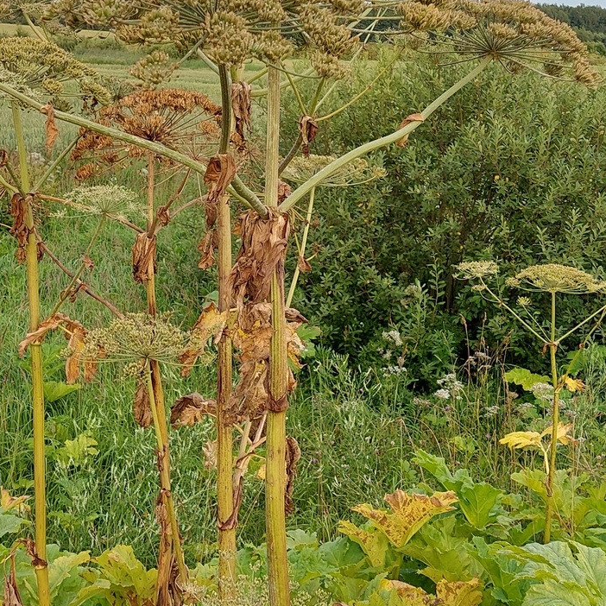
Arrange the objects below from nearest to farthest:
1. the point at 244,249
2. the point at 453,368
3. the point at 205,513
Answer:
the point at 244,249 → the point at 205,513 → the point at 453,368

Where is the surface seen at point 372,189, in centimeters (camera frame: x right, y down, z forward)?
(49, -81, 620)

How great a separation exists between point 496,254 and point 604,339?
96 centimetres

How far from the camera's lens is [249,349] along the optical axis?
142 centimetres

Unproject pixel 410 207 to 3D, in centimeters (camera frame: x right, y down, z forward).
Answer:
(76, -69, 633)

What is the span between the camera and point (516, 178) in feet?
20.2

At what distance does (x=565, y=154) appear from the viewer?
627cm

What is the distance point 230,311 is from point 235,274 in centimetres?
7

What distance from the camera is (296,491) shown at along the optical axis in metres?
4.41

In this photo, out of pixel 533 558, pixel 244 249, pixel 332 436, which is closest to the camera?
pixel 244 249

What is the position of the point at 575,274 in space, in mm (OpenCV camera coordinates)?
(934, -103, 3102)

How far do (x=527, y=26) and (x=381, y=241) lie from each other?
429 cm

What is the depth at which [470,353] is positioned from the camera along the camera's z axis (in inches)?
246

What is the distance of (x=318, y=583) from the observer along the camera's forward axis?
90.5 inches

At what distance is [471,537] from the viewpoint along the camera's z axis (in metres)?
2.81

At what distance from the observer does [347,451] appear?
463cm

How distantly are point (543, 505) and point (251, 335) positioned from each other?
7.88 ft

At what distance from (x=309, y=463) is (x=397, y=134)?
3.07m

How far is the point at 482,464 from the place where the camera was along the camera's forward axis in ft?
14.9

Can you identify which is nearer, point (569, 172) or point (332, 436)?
point (332, 436)

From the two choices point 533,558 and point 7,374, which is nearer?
point 533,558

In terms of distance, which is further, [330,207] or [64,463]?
[330,207]

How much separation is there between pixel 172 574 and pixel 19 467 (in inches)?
122
